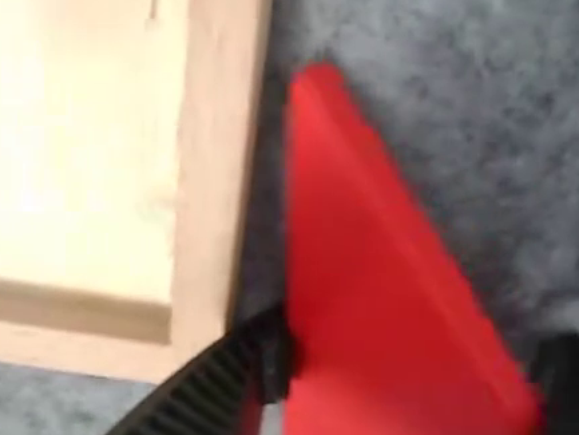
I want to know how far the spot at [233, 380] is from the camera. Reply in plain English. Measured from the camera, the spot at [233, 380] is 10.1 centimeters away.
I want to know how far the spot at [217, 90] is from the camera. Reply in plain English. Measured from the camera, the spot at [217, 90] is 9.1 centimeters away.
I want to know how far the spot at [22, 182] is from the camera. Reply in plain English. Measured from the camera, the spot at [22, 182] is 10.7 centimeters away.
